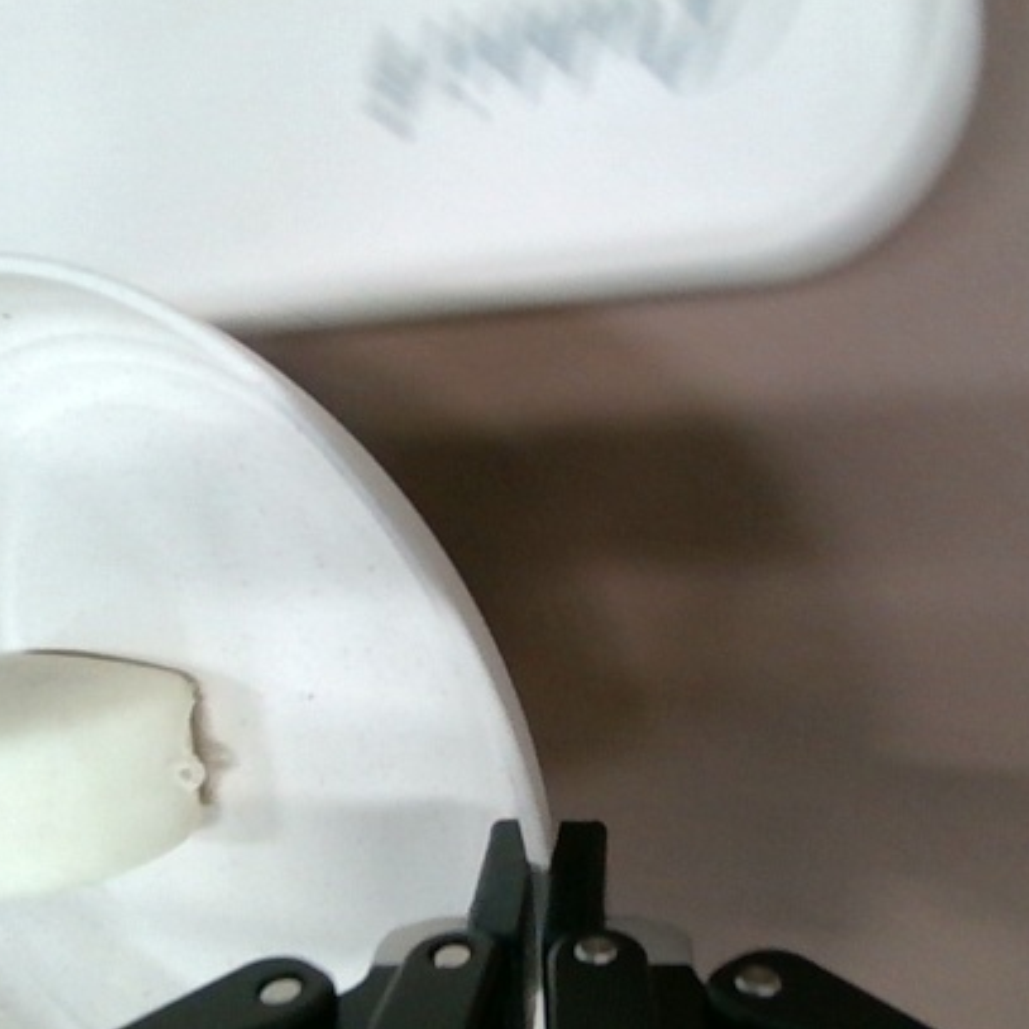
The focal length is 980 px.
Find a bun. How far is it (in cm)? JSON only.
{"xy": [39, 769], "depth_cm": 17.5}
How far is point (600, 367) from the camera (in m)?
0.188
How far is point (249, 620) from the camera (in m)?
0.187
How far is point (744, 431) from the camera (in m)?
0.178
